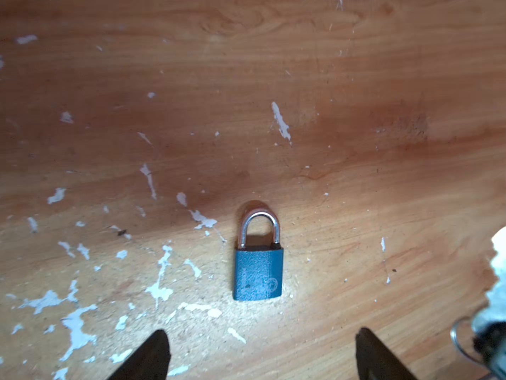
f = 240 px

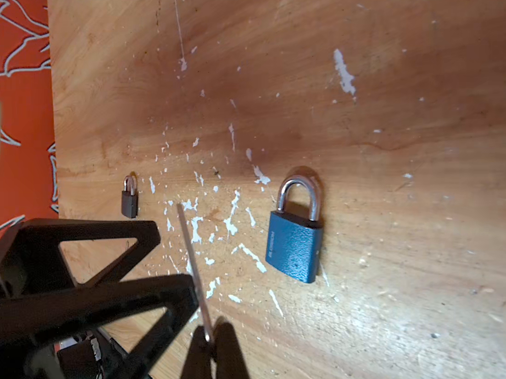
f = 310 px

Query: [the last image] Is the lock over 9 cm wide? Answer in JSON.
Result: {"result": false}
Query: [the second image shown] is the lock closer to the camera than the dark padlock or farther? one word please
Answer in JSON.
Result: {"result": "closer"}
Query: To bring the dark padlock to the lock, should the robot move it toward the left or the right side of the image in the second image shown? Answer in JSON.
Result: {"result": "right"}
